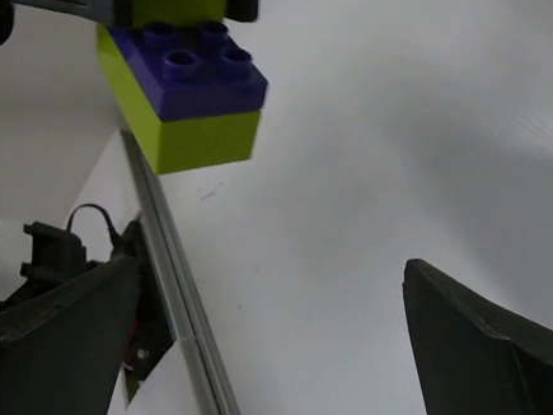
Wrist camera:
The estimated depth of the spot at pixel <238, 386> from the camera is 43.4 centimeters.
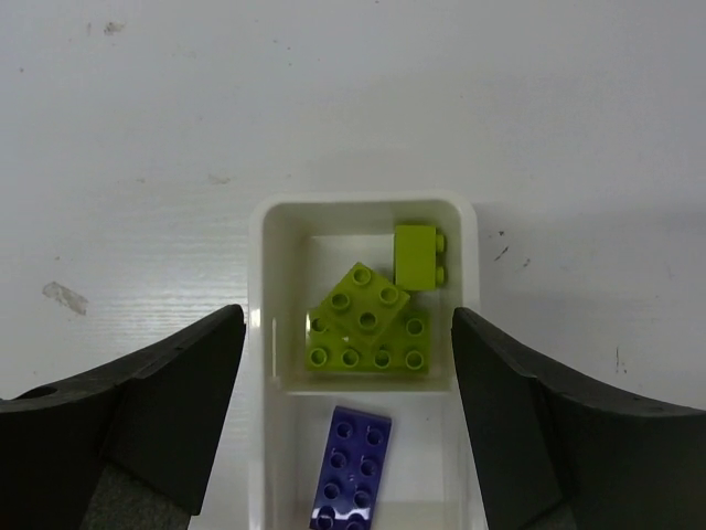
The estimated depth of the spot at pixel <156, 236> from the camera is 25.5 centimeters.
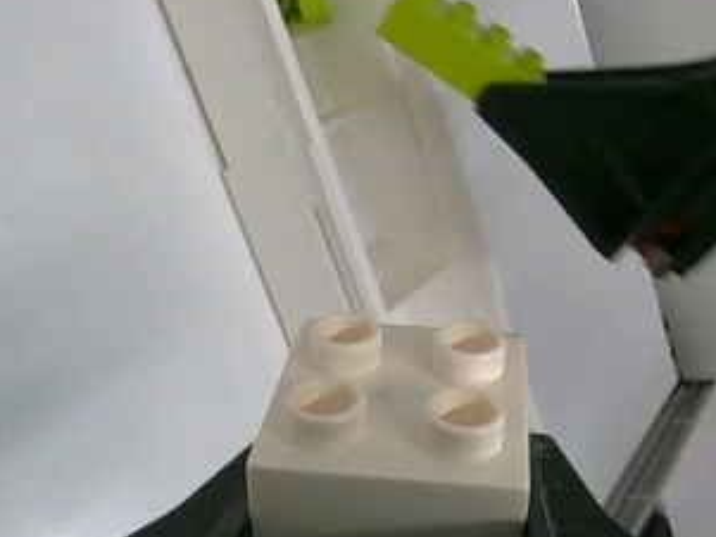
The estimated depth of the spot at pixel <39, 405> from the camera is 33.0 centimeters.
